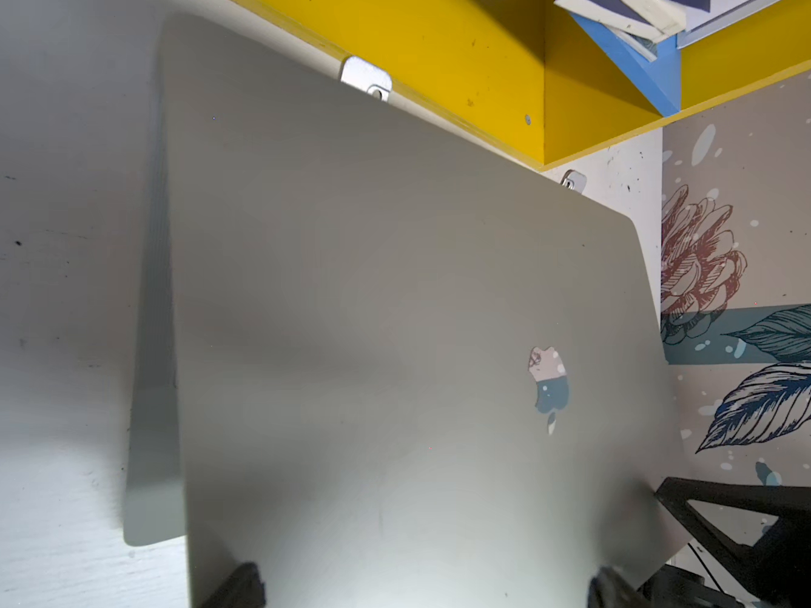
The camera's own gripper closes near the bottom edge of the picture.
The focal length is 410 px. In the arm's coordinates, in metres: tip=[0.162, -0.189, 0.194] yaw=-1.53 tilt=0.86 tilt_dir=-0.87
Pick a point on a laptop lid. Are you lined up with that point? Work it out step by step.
Laptop lid: pixel (390, 375)
Spot straight below the gripper: (355, 540)
Gap right in the picture ≈ 0.018 m
Gap up in the picture ≈ 0.043 m
Picture right, in the arm's axes = (cos(yaw), sin(yaw)) = (cos(-1.53), sin(-1.53)) = (0.041, -0.999)
Picture up, in the arm's axes = (-sin(yaw), cos(yaw)) = (0.999, 0.041)
Move = gap right × picture right + gap up × picture up = 0.018 × (0.041, -0.999) + 0.043 × (0.999, 0.041) = (0.044, -0.016) m
Target = tip + move = (0.162, -0.189) + (0.044, -0.016) = (0.206, -0.205) m
Distance to move = √(0.044² + (-0.016)²) = 0.047 m
Lined up (within 0.02 m)? 0.047 ≥ 0.02, so no
